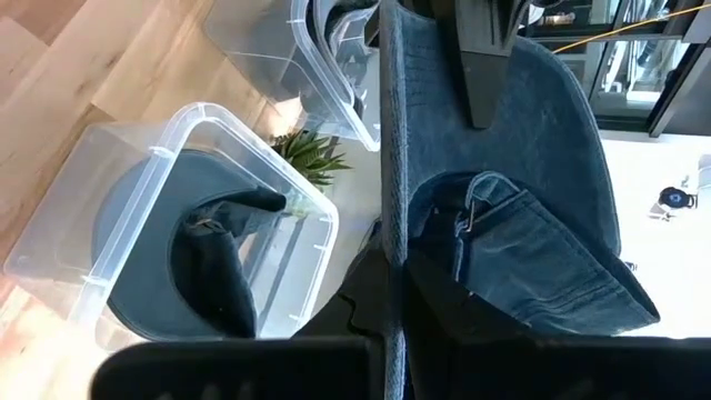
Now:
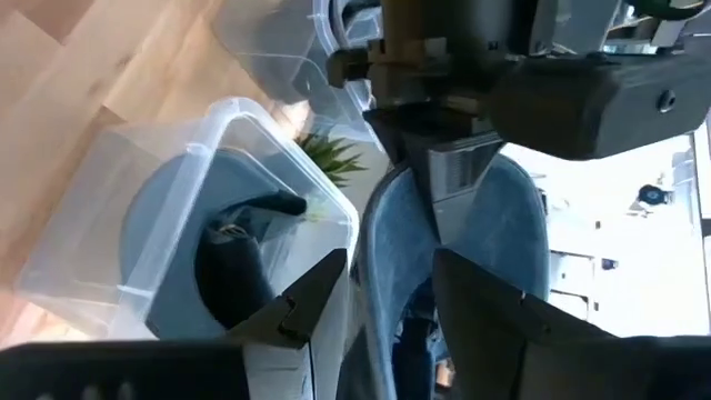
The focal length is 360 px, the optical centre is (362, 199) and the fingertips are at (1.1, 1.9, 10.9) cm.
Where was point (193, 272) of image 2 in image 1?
[169, 263]
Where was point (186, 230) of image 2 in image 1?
[148, 226]
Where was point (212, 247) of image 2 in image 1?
[189, 240]
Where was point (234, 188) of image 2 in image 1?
[211, 185]
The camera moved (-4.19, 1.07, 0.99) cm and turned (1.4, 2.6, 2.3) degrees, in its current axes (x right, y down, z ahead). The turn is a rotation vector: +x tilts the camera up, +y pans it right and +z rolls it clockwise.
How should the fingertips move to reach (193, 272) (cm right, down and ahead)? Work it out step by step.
In image 1: (169, 263)
Lens distortion: small
Without the rotation = (169, 263) rotated by (-1.4, -2.6, -2.3) degrees = (149, 282)
Disparity in x = 149 − 193 = -44 px
Pixels from centre = 149 − 362 = -213 px
Depth = (focal length × move right − pixels from centre × move ahead) / disparity = (360 × (-4.19) − (-213) × 0.99) / (-44) = (-1508.4 − (-210.87)) / (-44) = -1297.53 / (-44) = 29.5 cm
Right of the camera ≈ -14.0 cm
Down from the camera ≈ 6.0 cm
From the fingertips = (right, down, depth) − fingertips = (-14.0, 6.0, 29.5) − (1.1, 1.9, 10.9) = (-15.1, 4.1, 18.6) cm
Is that point where the fingertips would close? no
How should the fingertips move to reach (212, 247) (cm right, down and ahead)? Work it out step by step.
In image 1: (189, 240)
Lens distortion: small
Without the rotation = (189, 240) rotated by (-1.4, -2.6, -2.3) degrees = (170, 257)
Disparity in x = 170 − 212 = -42 px
Pixels from centre = 170 − 362 = -192 px
Depth = (focal length × move right − pixels from centre × move ahead) / disparity = (360 × (-4.19) − (-192) × 0.99) / (-42) = (-1508.4 − (-190.08)) / (-42) = -1318.32 / (-42) = 31.4 cm
Right of the camera = (x − centre x) × depth / focal length = (212 − 362) × 31.4 / 360 = -13.1 cm
Down from the camera = (y − centre y) × depth / focal length = (247 − 199) × 31.4 / 360 = 4.2 cm
From the fingertips = (right, down, depth) − fingertips = (-13.1, 4.2, 31.4) − (1.1, 1.9, 10.9) = (-14.2, 2.3, 20.5) cm
Is that point where the fingertips would close? no
